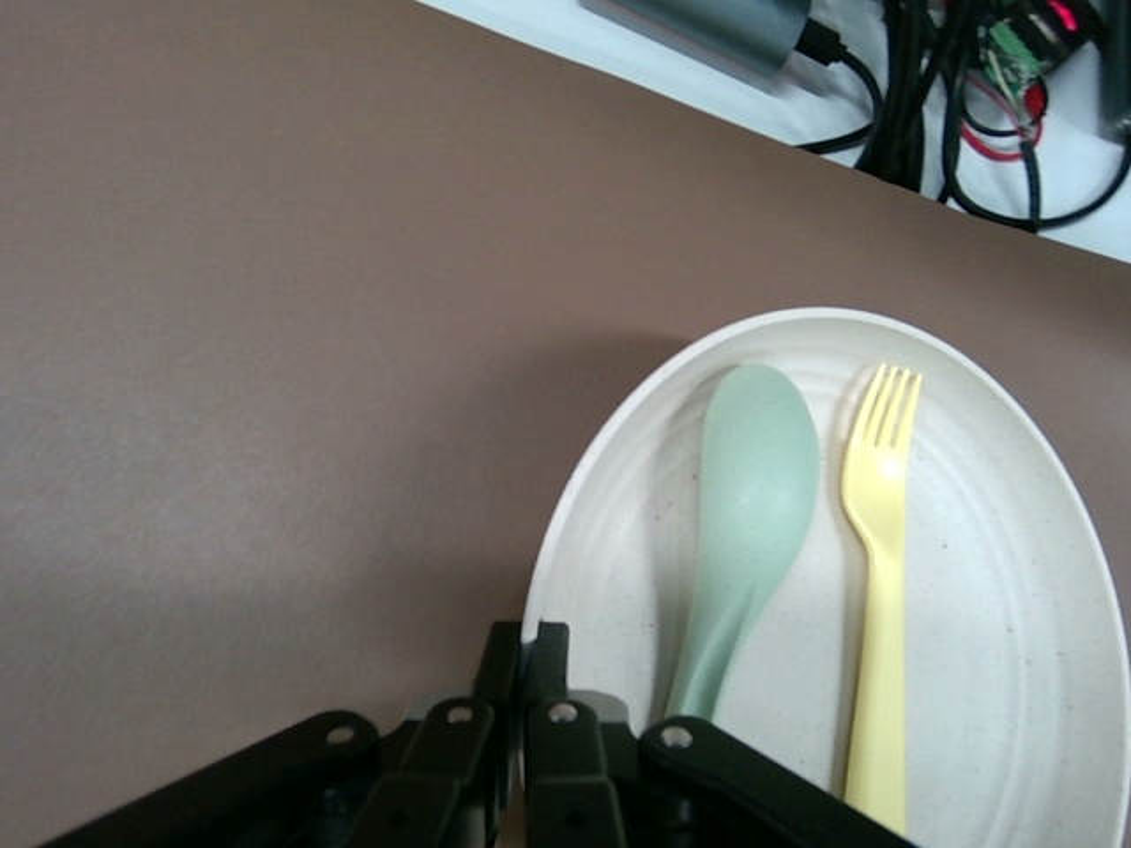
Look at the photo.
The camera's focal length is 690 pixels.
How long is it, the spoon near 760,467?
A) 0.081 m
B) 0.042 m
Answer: A)
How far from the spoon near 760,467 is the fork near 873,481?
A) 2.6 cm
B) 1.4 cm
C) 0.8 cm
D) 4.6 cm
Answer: D)
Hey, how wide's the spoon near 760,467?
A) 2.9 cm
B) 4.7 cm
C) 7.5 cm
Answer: A)
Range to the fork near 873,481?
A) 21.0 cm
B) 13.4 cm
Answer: A)
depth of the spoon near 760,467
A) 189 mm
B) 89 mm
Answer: A)
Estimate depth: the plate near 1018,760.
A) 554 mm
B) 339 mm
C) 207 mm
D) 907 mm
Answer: C)
